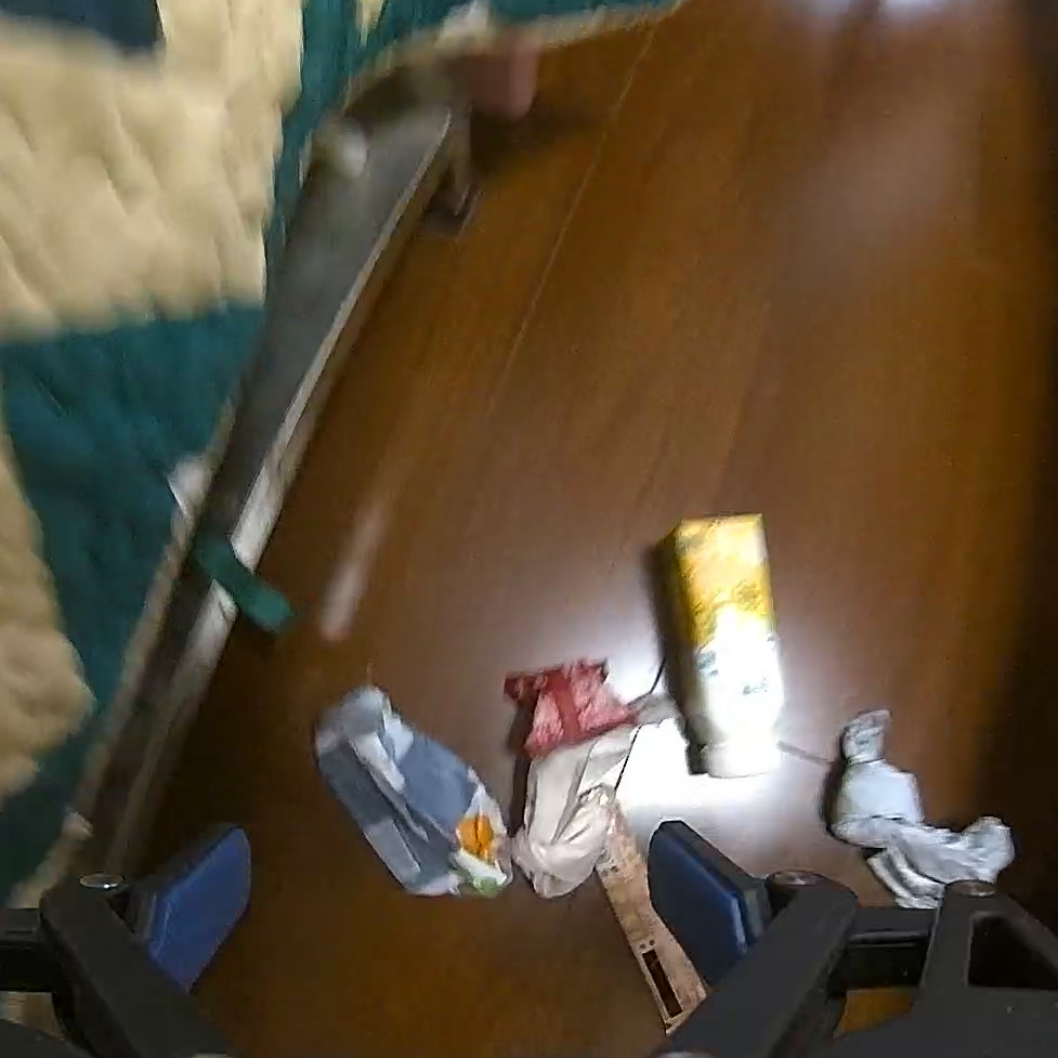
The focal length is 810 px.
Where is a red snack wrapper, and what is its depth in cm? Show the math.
Pixel: (576, 705)
Edge pixels: (558, 666), (583, 740)
Size in the image = sqrt((583 - 558)^2 + (740 - 666)^2) = 78 px
Physical size: about 3.9 cm
Depth = focal length * physical size / size in the image = 810 * 3.9 / 78 = 40.5 cm
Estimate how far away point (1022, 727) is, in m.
0.421
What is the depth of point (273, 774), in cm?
43.2
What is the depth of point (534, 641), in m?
0.435
